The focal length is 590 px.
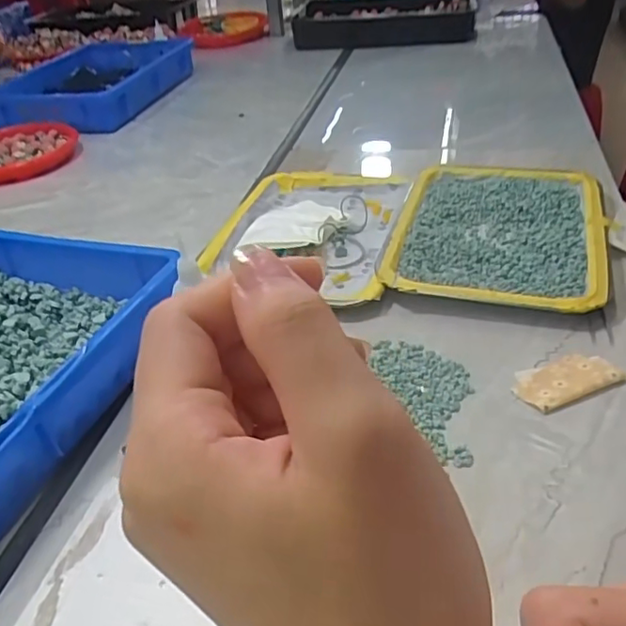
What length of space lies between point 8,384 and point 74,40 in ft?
4.821

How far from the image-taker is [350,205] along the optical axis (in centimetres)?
65.2

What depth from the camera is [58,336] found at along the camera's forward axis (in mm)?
478

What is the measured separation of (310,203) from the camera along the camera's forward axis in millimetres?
694

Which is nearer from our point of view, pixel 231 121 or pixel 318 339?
pixel 318 339

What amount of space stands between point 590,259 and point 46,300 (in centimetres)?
49.1

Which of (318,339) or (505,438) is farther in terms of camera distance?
(505,438)

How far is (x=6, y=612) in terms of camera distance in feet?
1.063

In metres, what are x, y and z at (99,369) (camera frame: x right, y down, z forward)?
(-0.151, 0.040, 0.419)

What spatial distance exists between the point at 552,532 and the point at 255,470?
0.278 meters

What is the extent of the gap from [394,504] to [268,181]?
0.656m

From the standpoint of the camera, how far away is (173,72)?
1246mm

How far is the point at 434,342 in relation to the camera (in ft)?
1.551

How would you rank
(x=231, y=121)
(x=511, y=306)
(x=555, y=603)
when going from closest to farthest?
(x=555, y=603)
(x=511, y=306)
(x=231, y=121)

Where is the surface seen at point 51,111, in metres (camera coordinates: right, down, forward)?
(-0.454, -0.349, 1.027)

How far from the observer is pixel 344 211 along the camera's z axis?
0.640 meters

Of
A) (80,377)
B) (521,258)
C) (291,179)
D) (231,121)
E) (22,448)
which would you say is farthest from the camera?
(231,121)

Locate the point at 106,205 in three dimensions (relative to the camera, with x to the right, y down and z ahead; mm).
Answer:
(-262, -136, 751)

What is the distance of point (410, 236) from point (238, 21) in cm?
137.8

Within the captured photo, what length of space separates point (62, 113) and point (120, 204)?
1.296 feet

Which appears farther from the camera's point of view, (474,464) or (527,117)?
(527,117)

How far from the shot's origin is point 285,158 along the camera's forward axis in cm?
87.7

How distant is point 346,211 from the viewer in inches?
25.21
